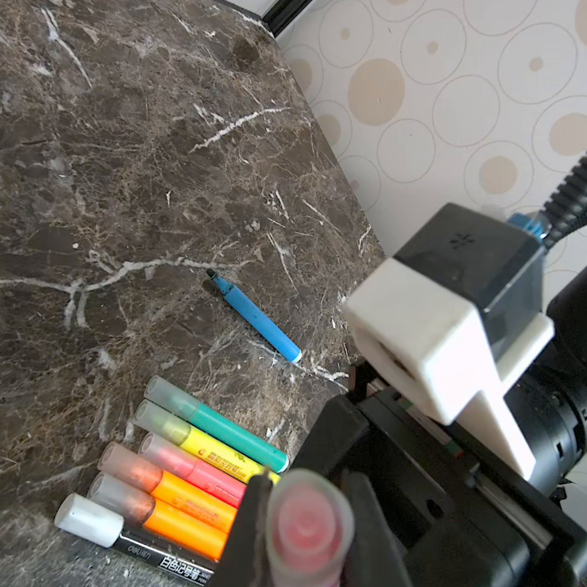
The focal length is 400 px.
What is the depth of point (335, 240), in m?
0.581
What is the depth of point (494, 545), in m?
0.121
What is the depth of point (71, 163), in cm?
30.1
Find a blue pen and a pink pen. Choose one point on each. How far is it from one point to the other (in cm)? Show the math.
Blue pen: pixel (228, 289), depth ~ 36.1 cm
Pink pen: pixel (308, 510), depth ~ 7.4 cm
Gap across the image ~ 7.3 cm
Depth gap = 36.1 - 7.4 = 28.7 cm
Straight-line distance = sqrt(gap across the image**2 + depth gap**2) = sqrt(7.3**2 + 28.7**2) = 29.6 cm
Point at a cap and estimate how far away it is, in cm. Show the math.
Pixel: (83, 517)
Opposite edges: (60, 507), (119, 534)
Apparent size = sqrt((119 - 60)**2 + (534 - 507)**2) = 65 px
Physical size ~ 3.4 cm
Distance from the camera = focal length * physical size / apparent size = 400 * 3.4 / 65 = 20.9 cm
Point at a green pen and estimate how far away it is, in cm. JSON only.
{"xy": [163, 392], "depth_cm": 27.4}
